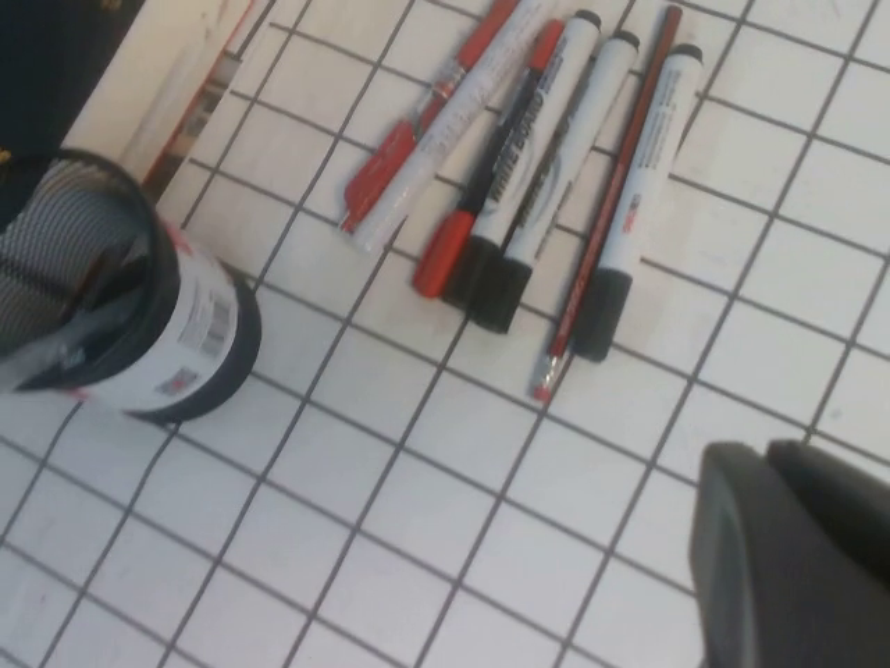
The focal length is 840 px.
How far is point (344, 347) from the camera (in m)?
0.374
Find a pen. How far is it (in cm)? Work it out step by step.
Location: (505, 279)
Endpoints: (484, 326), (622, 32)
Size in pixels = sqrt((622 - 484)^2 + (326 - 32)^2) = 325 px
True size: about 14.3 cm
Distance from the camera = focal length * true size / size in pixels = 840 * 14.3 / 325 = 37.0 cm
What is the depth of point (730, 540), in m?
0.100
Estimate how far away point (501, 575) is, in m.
0.339
